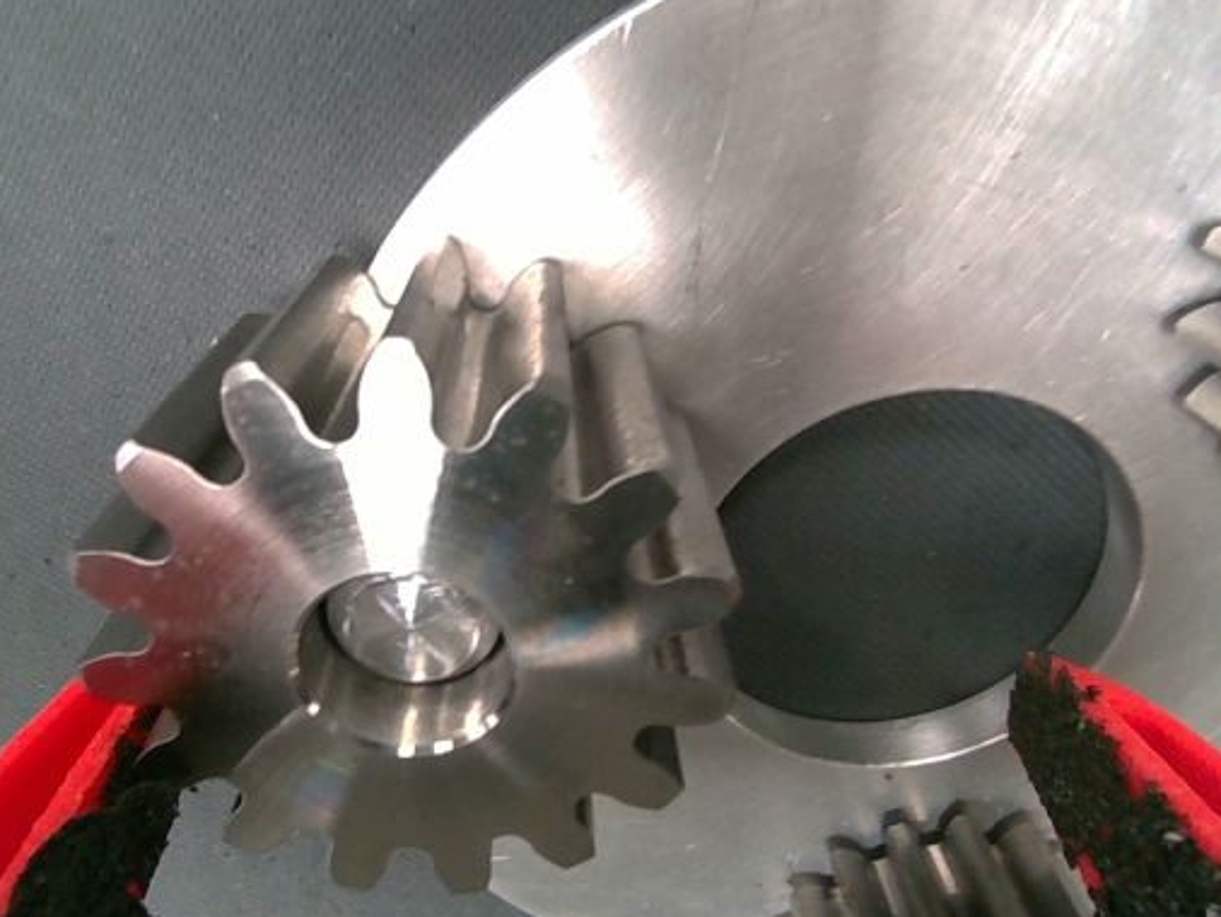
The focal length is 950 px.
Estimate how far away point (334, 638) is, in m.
0.077
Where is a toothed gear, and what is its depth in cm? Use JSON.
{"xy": [428, 631], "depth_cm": 7.7}
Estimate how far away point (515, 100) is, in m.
0.082
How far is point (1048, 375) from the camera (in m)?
0.092
